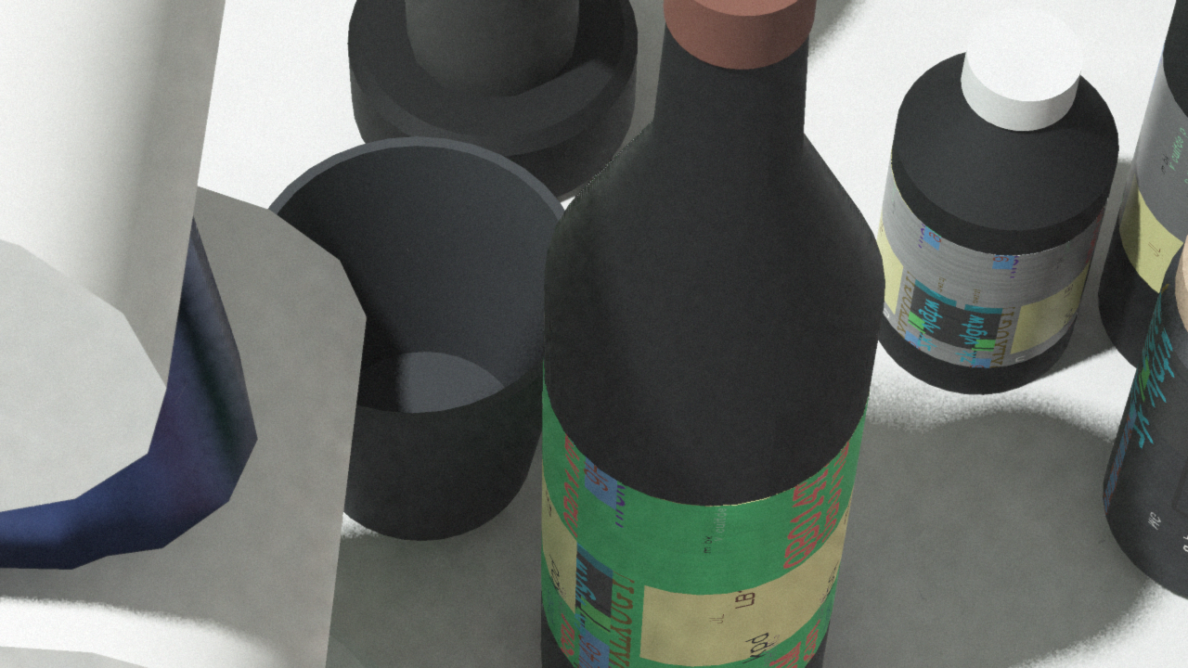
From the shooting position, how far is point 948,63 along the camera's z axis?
88.6 cm

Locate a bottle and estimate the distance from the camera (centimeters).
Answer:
(994, 207), 86.6 centimeters

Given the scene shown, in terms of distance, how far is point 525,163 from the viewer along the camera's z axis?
947 mm

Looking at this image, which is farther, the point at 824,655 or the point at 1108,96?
the point at 1108,96

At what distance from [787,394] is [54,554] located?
0.554 feet

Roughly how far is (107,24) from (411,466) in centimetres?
32.8

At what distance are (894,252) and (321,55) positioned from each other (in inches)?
7.77

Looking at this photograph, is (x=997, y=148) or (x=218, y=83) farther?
(x=218, y=83)

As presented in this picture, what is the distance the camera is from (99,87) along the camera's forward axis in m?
0.537

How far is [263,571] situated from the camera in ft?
2.174

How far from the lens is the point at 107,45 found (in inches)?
21.33

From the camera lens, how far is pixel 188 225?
1.840 feet

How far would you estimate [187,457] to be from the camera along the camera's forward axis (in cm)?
63.7

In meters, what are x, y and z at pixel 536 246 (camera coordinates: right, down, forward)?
(-0.015, -0.023, 0.882)

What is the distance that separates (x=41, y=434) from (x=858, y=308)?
0.728 feet

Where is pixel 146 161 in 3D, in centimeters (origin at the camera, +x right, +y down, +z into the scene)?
(-7.3, -2.8, 54.1)

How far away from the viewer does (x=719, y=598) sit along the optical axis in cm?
78.6

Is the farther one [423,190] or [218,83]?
[218,83]
